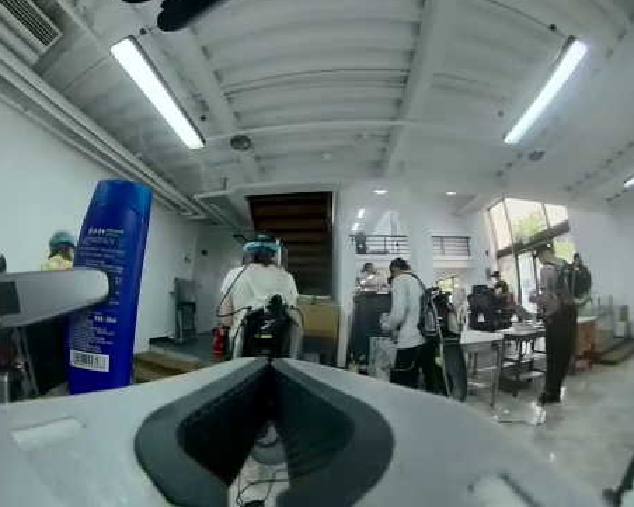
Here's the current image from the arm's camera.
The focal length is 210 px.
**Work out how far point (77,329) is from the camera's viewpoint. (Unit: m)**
Looks like 0.081 m.

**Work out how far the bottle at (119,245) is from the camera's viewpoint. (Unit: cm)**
11.1 cm or so.

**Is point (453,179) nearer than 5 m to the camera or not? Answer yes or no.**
yes

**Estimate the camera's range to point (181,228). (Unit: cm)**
It's about 331.8 cm away.

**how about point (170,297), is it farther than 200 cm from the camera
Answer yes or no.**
yes

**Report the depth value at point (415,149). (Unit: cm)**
Its depth is about 238.7 cm.

